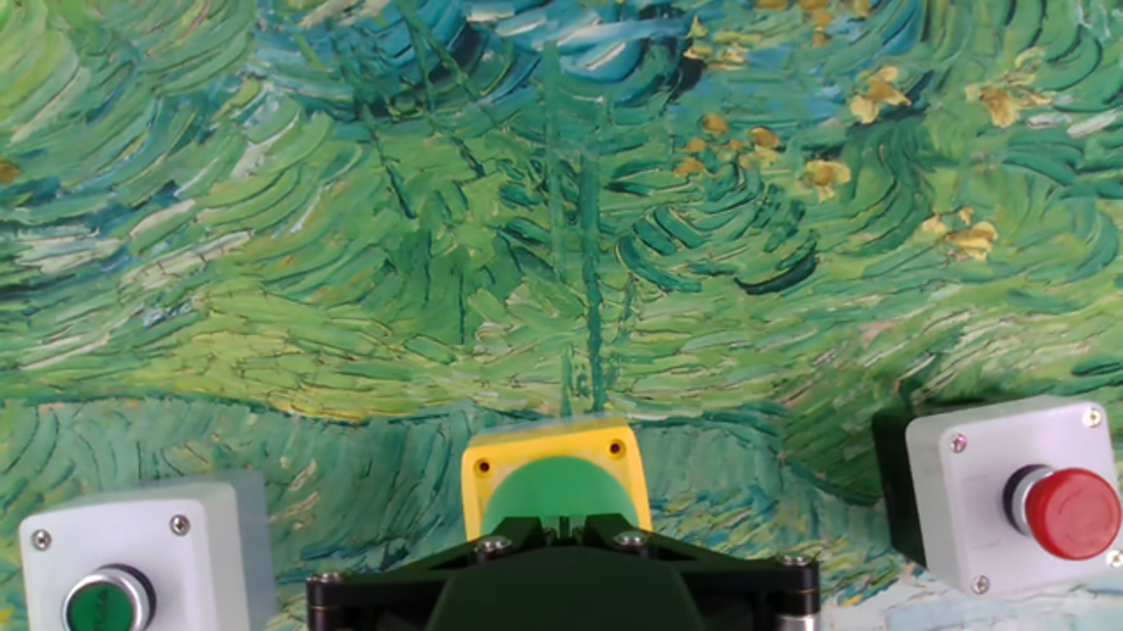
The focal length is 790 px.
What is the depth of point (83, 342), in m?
0.37
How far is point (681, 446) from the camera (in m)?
0.39
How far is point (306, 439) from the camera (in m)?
0.38
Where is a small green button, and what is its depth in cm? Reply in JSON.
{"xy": [99, 596], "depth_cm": 29.2}
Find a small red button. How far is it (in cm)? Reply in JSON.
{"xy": [1074, 514], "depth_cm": 29.7}
